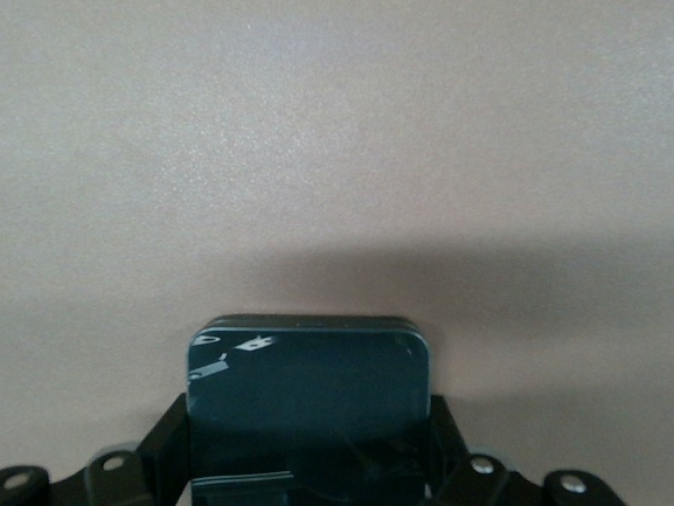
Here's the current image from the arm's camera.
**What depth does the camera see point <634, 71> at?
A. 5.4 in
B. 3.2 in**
A.

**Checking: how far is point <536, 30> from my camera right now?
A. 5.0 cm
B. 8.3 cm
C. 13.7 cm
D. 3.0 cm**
C.

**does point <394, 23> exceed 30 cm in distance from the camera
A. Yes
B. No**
B.

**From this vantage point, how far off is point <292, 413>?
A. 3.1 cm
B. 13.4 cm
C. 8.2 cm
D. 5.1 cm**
B.

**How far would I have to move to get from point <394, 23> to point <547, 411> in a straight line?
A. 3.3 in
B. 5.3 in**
B.

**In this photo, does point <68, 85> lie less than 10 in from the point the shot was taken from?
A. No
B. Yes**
B.

